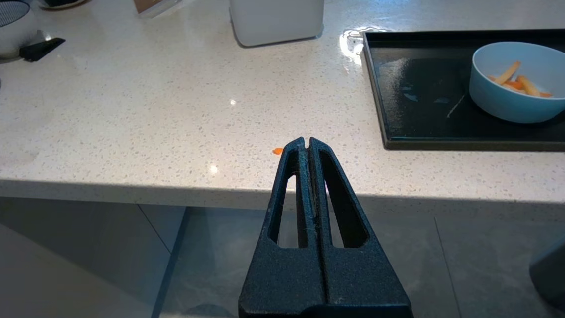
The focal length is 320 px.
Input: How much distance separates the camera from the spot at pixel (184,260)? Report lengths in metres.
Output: Approx. 1.138 metres.
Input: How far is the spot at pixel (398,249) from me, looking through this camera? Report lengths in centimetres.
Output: Approx. 113.5 centimetres.
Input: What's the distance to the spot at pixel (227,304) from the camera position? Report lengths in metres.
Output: Approx. 1.036 metres.
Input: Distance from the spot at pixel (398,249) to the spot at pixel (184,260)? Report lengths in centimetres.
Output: Approx. 76.3 centimetres.
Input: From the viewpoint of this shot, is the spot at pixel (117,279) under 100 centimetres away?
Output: Yes.
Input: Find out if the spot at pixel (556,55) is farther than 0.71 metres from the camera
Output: No.
